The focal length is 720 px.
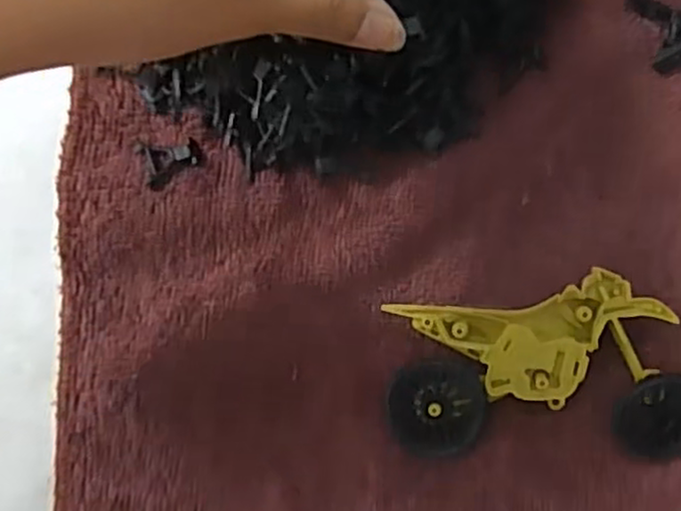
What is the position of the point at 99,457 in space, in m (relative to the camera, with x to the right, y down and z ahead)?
(-0.084, 0.076, 0.300)

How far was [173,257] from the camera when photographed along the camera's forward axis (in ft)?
0.98

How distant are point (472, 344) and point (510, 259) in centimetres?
3.6

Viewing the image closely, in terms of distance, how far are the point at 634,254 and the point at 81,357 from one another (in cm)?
21.4

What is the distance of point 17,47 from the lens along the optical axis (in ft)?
0.53

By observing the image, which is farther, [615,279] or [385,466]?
[385,466]

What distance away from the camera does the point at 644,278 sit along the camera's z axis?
0.867 ft

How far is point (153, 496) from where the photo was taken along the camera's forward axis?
29.8 cm

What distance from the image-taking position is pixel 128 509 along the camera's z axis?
0.980 ft

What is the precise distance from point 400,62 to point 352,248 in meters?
0.07

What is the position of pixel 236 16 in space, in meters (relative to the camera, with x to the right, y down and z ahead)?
(-0.023, -0.059, 0.192)

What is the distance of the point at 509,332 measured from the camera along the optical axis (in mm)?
266

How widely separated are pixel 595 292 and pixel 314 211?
113 mm

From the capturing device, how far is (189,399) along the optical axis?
0.967 ft

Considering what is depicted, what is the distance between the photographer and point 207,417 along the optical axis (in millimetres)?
295

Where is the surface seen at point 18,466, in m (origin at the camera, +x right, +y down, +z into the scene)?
(-0.114, 0.079, 0.308)

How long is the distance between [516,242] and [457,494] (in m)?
0.10

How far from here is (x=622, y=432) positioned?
0.835 ft

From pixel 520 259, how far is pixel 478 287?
0.065ft
